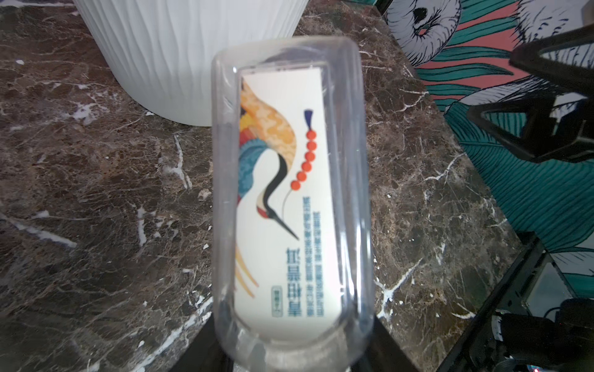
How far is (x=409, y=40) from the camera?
63.7 centimetres

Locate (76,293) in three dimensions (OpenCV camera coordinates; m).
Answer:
(-0.196, 0.098, 0.190)

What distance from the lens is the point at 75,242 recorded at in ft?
0.66

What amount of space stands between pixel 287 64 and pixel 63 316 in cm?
27.2

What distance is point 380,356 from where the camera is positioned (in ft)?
0.20

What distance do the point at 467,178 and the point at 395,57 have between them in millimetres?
338

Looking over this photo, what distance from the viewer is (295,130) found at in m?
0.07

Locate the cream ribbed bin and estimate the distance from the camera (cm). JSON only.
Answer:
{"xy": [192, 48], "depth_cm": 17.7}

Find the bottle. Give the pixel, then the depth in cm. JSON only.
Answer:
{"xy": [289, 193], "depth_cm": 6.1}

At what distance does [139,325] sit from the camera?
199 millimetres

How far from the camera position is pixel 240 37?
17.9 centimetres

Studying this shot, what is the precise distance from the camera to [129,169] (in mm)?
240

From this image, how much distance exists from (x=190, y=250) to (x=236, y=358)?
8.16 inches

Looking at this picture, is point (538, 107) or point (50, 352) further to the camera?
point (538, 107)

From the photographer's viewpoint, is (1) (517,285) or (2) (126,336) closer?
(2) (126,336)

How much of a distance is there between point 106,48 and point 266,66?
0.761 feet

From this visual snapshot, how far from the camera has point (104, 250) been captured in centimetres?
20.8

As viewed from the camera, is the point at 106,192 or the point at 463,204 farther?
the point at 463,204

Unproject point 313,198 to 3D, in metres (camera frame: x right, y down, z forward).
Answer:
(0.006, 0.005, 0.061)
